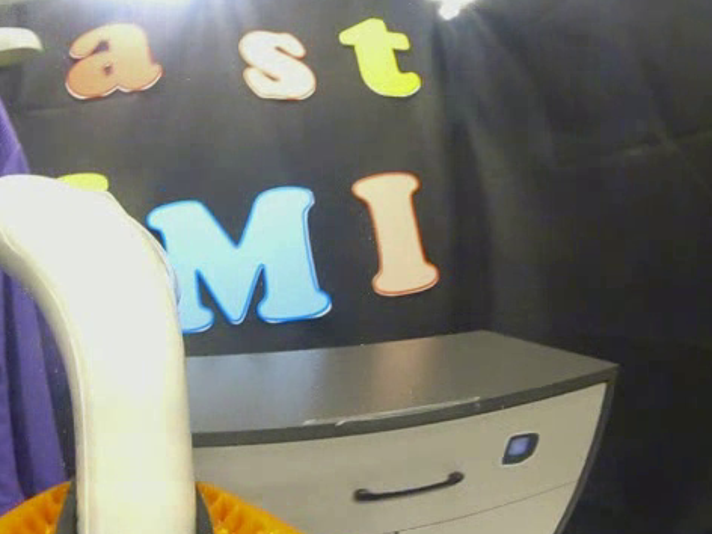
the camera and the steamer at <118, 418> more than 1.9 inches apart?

Yes.

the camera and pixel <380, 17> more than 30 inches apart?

Yes.

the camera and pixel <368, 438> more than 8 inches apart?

Yes.

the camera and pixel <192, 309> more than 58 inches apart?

No.

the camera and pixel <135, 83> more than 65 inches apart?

No.

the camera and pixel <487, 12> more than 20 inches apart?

Yes.

